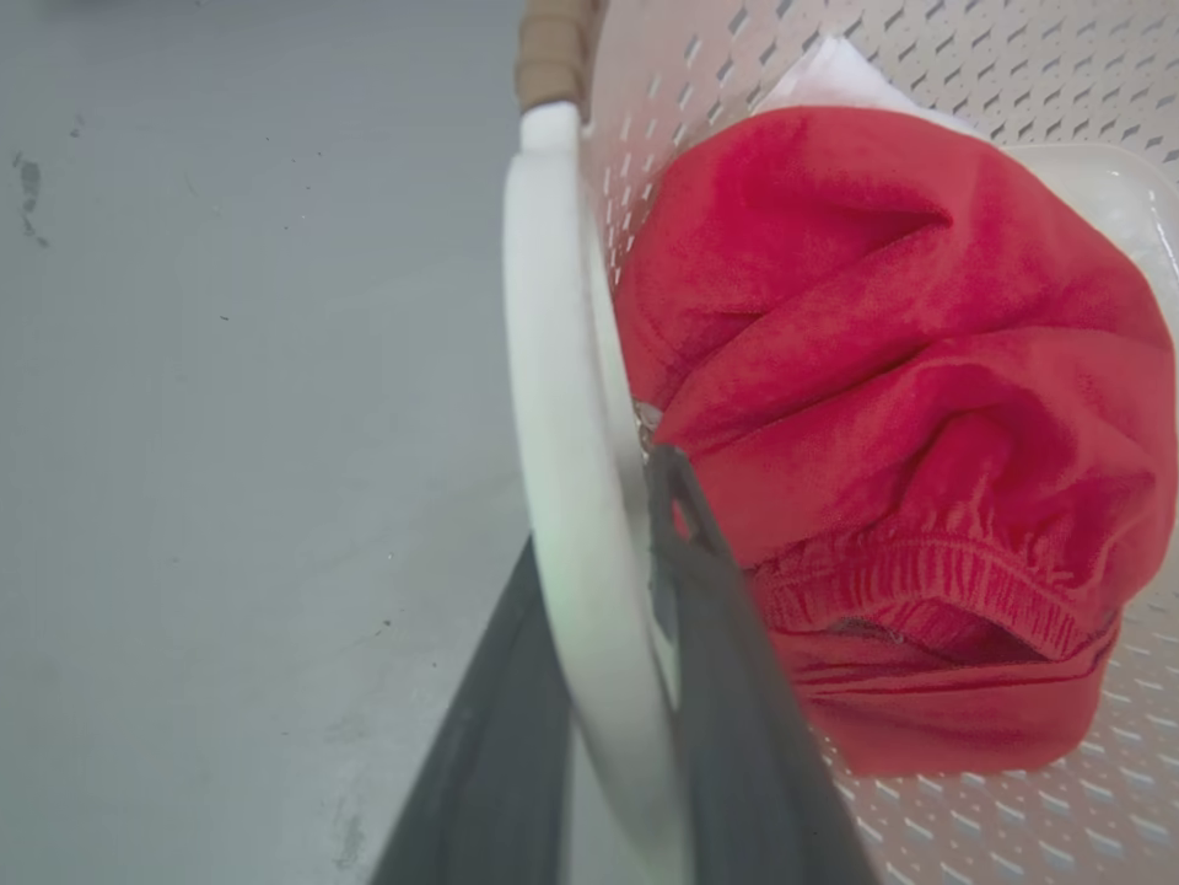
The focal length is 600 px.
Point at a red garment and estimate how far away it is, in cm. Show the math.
Pixel: (898, 352)
Opposite edges: (766, 115), (1093, 709)
Size in the image = sqrt((1093 - 766)**2 + (709 - 115)**2) = 678 px
Physical size ~ 20.9 cm
Distance = focal length * physical size / size in the image = 600 * 20.9 / 678 = 18.5 cm
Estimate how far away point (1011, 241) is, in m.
0.167
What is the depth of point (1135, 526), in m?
0.170
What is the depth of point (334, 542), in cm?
25.3
